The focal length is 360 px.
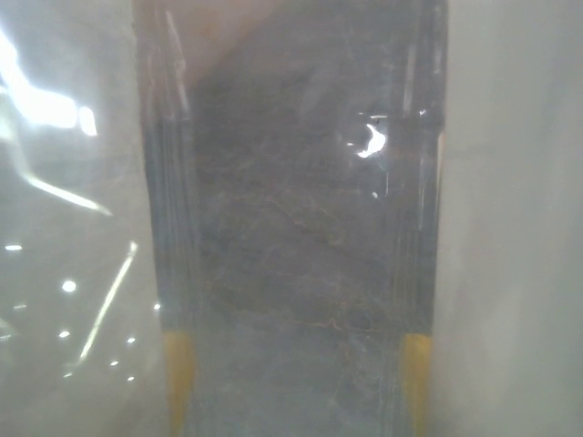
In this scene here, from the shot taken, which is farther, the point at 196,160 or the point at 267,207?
the point at 196,160

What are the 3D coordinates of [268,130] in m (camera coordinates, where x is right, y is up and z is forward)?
(-0.031, 0.099, 0.417)

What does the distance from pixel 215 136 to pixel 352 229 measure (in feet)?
0.813

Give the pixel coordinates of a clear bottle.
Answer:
(291, 228)

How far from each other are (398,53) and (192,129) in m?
0.280

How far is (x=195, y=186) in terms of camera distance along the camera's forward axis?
1.364ft

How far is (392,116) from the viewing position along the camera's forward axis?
348mm

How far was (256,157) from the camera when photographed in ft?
1.310

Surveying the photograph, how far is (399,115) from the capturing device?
0.345 meters

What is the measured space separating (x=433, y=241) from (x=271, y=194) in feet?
0.531

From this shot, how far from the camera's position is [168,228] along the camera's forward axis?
394mm

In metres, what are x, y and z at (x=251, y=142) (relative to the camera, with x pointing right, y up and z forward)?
(-0.051, 0.086, 0.417)

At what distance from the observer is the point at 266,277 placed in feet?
1.002

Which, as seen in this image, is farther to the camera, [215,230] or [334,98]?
[334,98]

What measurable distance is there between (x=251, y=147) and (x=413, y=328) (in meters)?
0.268

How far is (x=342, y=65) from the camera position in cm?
42.9

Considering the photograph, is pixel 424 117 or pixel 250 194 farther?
pixel 250 194

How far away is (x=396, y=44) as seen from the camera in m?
0.408
